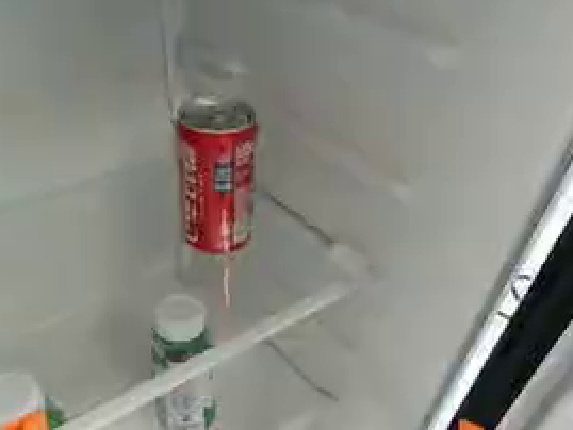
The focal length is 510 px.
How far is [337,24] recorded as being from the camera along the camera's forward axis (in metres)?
0.362

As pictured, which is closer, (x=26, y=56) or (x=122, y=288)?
(x=26, y=56)

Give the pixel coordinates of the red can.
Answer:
(218, 186)

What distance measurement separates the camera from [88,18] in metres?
0.444

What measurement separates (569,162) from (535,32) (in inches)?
2.59

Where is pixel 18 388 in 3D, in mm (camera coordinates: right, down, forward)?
(-177, 113, 310)

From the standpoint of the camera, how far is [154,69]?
0.496 metres

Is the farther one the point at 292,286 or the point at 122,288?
the point at 122,288

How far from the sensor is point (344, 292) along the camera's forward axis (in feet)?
1.265

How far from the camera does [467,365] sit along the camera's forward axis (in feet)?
1.215

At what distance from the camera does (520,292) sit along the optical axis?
1.068 feet

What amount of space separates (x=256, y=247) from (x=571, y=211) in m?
0.286

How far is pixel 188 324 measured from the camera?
0.382 m

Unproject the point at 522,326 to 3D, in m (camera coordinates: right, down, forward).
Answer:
(0.151, 0.073, 0.327)

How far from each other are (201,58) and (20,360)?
351 millimetres

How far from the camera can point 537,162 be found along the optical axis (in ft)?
0.945

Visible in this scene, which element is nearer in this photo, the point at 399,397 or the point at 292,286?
the point at 399,397

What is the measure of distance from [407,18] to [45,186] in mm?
331
